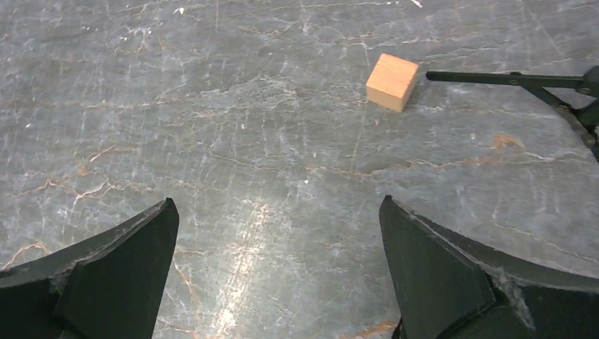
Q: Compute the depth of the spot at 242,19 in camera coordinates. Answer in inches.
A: 13.9 in.
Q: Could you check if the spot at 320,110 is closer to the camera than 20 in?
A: Yep.
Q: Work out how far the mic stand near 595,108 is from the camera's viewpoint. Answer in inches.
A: 9.0 in.
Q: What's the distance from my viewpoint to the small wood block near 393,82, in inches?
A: 10.6 in.
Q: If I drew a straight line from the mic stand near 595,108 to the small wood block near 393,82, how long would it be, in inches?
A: 4.9 in.
